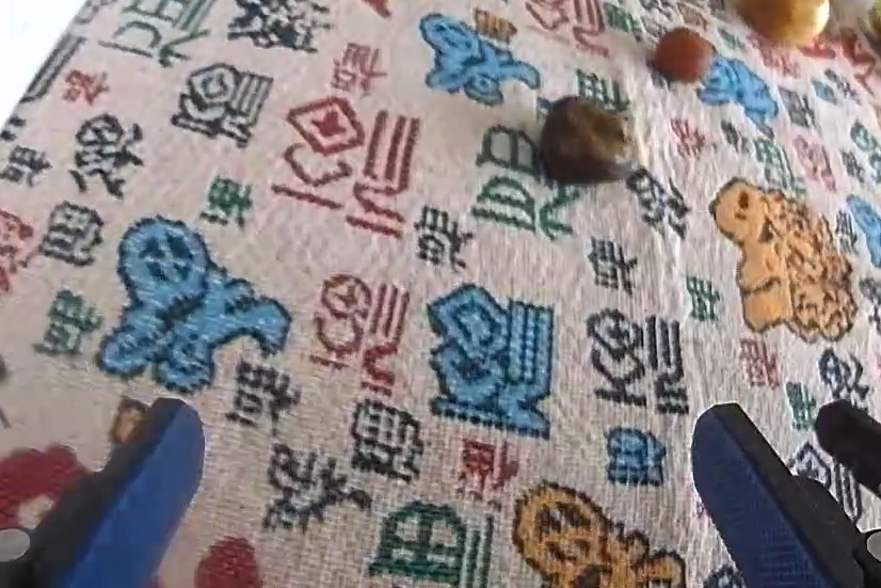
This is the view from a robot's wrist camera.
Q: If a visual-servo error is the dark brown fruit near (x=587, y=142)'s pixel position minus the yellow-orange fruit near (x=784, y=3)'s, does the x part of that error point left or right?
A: Left
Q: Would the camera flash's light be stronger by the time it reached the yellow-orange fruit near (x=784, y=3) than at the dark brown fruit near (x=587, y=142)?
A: No
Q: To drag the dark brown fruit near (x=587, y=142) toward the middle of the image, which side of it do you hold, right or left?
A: Left
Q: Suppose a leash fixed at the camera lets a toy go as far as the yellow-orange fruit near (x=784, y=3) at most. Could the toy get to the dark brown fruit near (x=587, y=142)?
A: Yes
